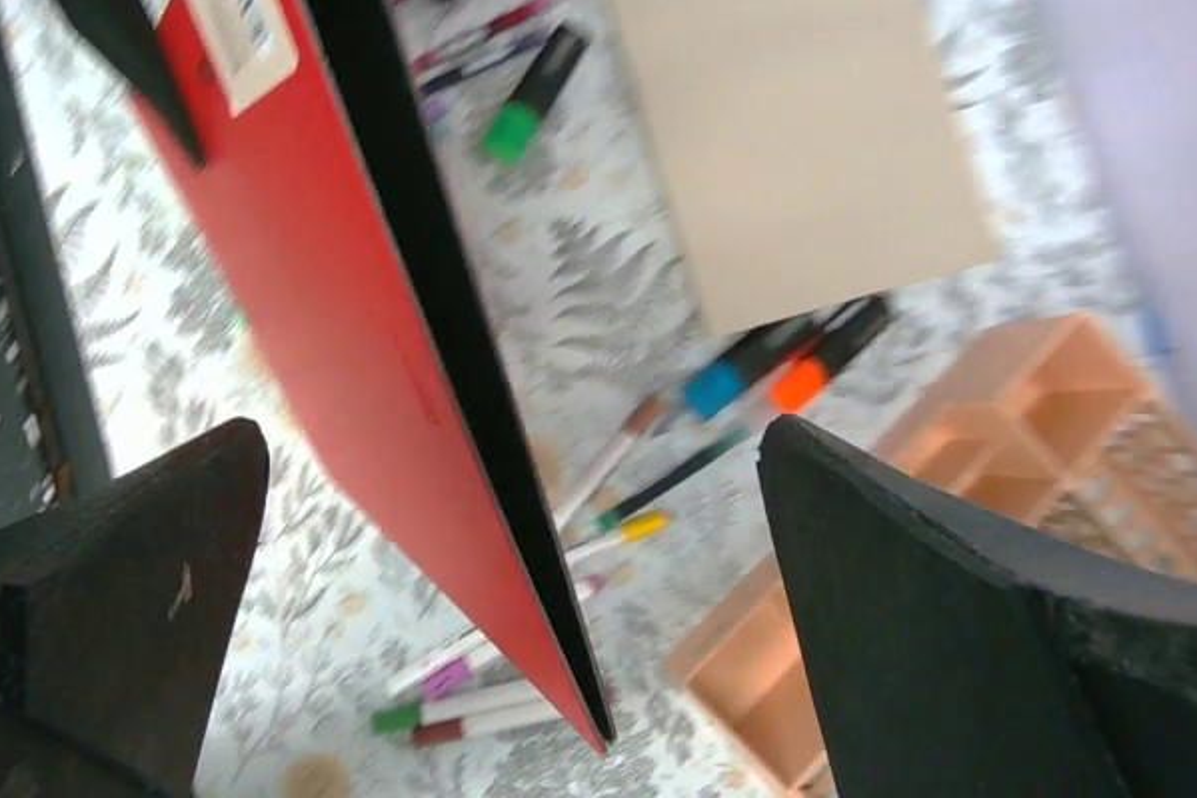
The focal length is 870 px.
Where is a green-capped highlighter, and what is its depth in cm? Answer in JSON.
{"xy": [536, 93], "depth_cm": 56.1}
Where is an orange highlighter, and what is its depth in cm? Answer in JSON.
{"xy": [860, 319], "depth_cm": 57.6}
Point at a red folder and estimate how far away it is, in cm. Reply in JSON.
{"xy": [312, 193], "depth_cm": 22.6}
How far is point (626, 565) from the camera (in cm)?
54.6
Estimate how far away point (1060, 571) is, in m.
0.079
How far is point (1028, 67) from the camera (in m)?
0.636
